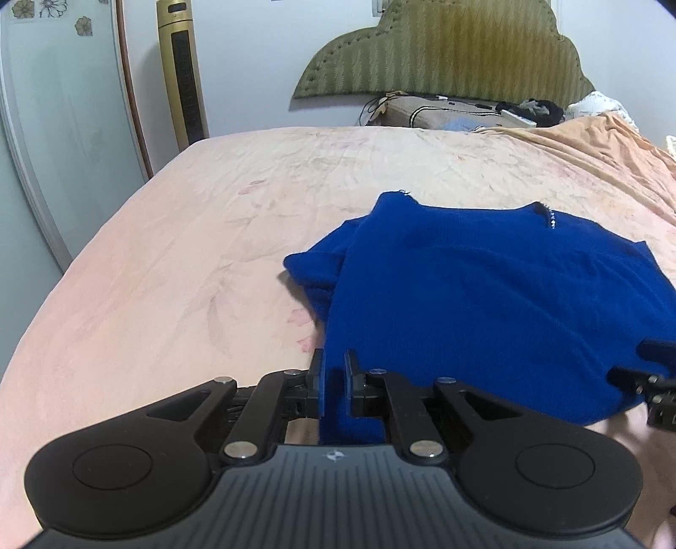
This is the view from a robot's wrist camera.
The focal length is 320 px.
Find the depth of the green padded headboard at x=444, y=47.

44.4 in

Which lies at a shorter distance from the camera: the bed at x=211, y=232 or the gold tower fan at x=182, y=72?

The bed

How much depth separates the blue knitted sweater at x=486, y=296 from the surface at x=417, y=47?

35.5 in

how far apart the green padded headboard at x=444, y=47 and the surface at x=459, y=147

41.9 in

Estimate how far from the lens the surface at x=459, y=147 is.

21.8 in

Estimate how far from the lens the surface at x=144, y=145 is.

45.4 in

Need the closer of the surface at x=276, y=150 and the surface at x=498, y=350 to the camera.

The surface at x=498, y=350

Please compute the straight-line distance between the blue knitted sweater at x=486, y=296 and the gold tower fan at x=182, y=72.

46.5 in

